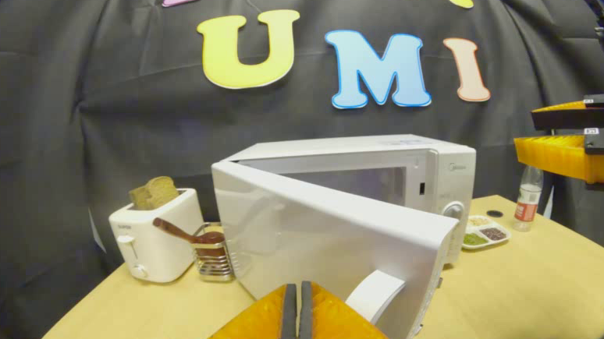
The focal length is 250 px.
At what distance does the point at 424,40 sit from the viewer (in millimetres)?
752

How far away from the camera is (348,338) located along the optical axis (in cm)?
8.0

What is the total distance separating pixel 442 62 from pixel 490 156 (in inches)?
18.20

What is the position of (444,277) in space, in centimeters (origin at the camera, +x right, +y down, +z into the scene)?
(28.8, 24.5, 40.0)

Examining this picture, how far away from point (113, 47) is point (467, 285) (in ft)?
4.39

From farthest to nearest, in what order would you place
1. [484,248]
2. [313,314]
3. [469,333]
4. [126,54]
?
[126,54] → [484,248] → [469,333] → [313,314]

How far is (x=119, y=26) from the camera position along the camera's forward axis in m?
0.63

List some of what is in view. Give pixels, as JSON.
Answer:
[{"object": "worktop", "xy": [527, 294]}]

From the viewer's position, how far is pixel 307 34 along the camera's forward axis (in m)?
0.74

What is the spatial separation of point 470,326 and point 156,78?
43.01 inches

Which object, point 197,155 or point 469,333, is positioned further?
point 197,155

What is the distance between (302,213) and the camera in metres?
0.20

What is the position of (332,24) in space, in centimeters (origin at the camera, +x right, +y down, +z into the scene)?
(10.9, -58.4, 74.0)

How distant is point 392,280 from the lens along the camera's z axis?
0.419ft

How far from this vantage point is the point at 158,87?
27.64 inches

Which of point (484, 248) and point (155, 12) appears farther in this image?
point (155, 12)

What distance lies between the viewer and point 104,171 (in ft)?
2.29

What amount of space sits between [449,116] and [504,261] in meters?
0.61
